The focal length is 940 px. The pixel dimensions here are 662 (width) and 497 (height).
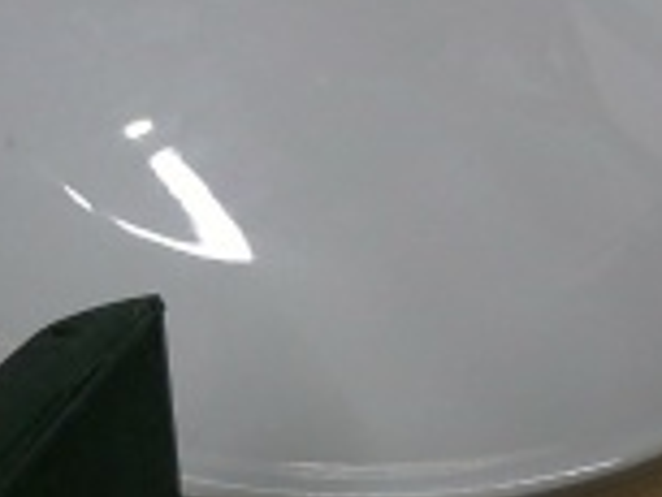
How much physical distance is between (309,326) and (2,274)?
0.043 meters

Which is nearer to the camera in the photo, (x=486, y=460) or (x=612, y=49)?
(x=486, y=460)

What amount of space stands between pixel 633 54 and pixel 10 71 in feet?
0.368

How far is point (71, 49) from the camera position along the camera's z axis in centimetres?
17.2

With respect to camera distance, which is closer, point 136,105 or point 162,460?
point 162,460

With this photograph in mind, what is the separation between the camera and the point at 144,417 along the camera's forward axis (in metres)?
0.086

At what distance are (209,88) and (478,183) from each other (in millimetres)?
50

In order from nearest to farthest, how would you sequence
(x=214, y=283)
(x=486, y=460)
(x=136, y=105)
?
(x=486, y=460) < (x=214, y=283) < (x=136, y=105)

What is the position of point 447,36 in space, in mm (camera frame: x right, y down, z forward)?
(22, -40, 177)

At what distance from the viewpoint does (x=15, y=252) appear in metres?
0.137

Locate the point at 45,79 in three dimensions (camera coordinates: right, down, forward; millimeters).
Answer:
(-47, -28, 168)

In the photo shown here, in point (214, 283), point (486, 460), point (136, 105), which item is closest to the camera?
point (486, 460)

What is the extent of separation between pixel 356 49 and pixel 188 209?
0.147ft

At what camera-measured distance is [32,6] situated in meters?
0.174

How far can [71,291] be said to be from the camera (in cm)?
13.5

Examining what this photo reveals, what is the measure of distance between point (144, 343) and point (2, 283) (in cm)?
5.2

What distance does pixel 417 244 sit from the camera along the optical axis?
15.4 cm

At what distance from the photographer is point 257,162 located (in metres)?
0.163

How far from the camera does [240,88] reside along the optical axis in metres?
0.171

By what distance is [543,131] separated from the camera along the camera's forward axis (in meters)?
0.166

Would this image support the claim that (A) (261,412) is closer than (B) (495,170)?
Yes

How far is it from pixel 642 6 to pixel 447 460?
4.27 inches

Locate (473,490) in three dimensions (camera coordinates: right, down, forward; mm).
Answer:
(18, 30, 112)
